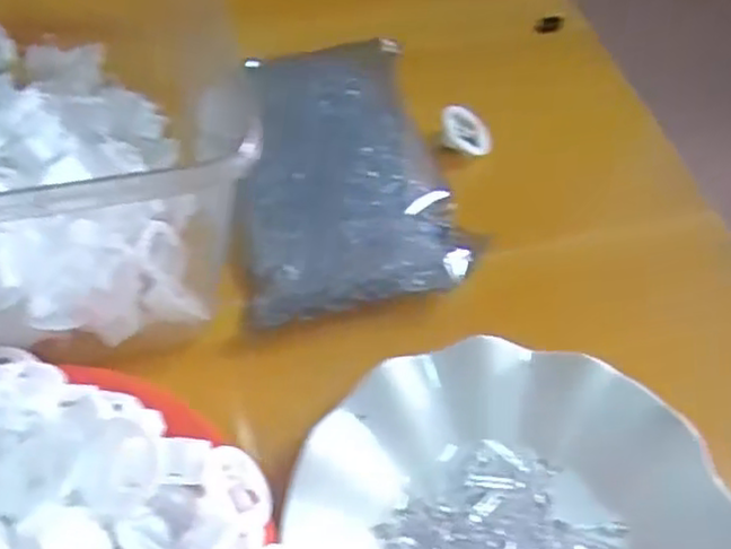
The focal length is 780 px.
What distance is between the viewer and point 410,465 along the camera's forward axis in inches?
13.57

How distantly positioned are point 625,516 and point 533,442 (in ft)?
0.158

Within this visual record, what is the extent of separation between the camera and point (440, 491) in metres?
0.341

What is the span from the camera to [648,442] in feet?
1.135

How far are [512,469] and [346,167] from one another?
173 mm

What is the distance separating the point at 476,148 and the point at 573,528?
217 millimetres

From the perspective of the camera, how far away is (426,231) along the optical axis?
40.3cm

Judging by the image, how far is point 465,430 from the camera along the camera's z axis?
1.168ft

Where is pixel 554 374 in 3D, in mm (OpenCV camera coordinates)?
(85, 45, 361)

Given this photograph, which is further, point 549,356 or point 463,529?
point 549,356

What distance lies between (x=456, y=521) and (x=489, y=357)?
74mm

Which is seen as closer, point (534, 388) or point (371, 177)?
point (534, 388)

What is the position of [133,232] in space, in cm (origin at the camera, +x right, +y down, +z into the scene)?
(-10.8, -2.0, 35.7)

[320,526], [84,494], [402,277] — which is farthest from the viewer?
[402,277]

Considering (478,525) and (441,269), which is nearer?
(478,525)

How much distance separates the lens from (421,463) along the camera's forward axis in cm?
34.6

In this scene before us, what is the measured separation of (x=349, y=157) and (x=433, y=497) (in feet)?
0.598

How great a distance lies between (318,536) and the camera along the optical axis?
31.4 cm

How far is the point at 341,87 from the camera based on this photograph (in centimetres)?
45.1

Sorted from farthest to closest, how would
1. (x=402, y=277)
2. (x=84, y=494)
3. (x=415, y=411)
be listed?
(x=402, y=277) > (x=415, y=411) > (x=84, y=494)

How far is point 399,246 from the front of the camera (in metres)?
0.388

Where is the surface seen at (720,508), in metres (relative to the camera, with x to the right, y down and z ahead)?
(0.143, 0.095, 0.326)

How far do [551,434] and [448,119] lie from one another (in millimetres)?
193
